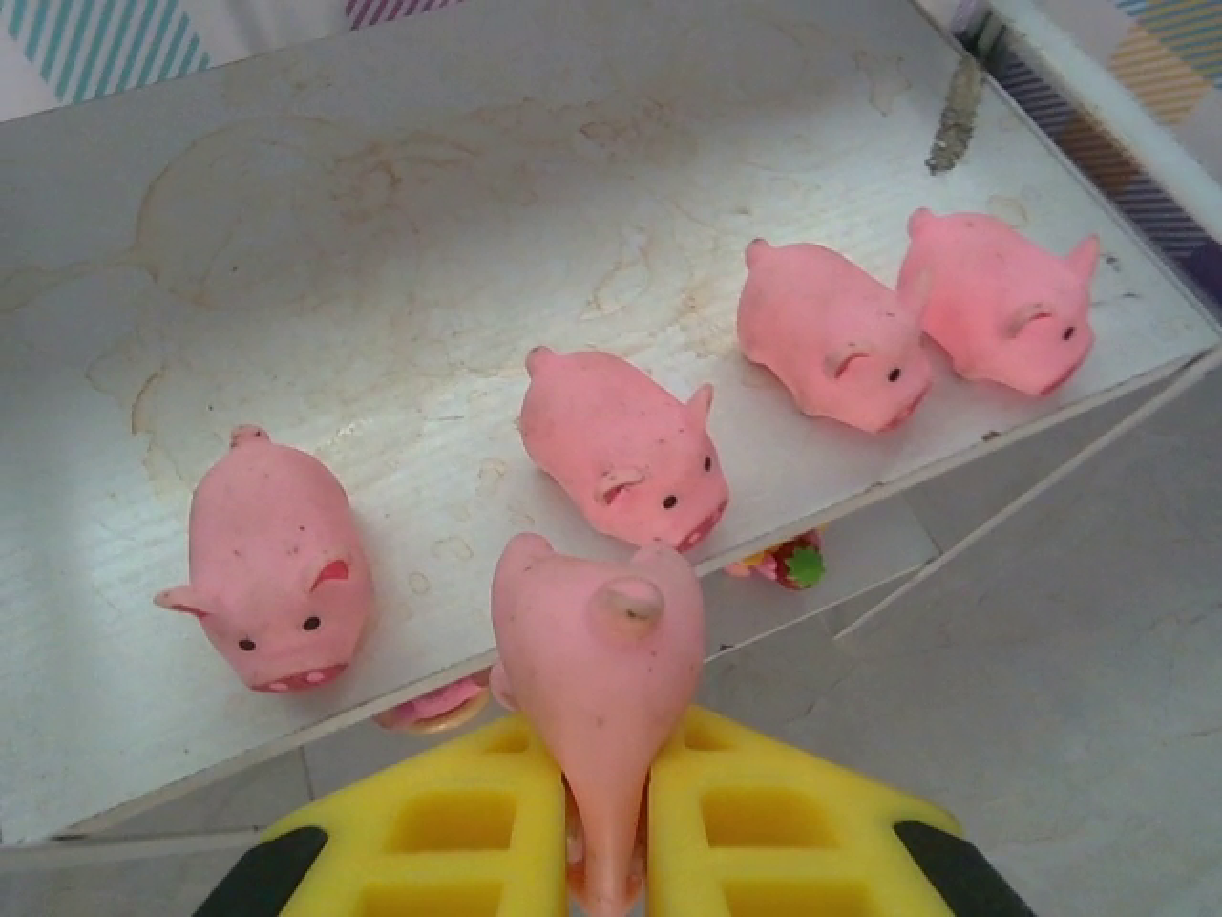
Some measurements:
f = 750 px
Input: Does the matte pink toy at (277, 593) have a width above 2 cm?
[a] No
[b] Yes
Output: b
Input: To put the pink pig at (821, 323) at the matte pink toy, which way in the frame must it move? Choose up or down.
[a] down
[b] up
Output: a
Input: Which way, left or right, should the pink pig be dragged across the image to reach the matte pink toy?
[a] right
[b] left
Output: b
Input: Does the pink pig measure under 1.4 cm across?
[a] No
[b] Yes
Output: a
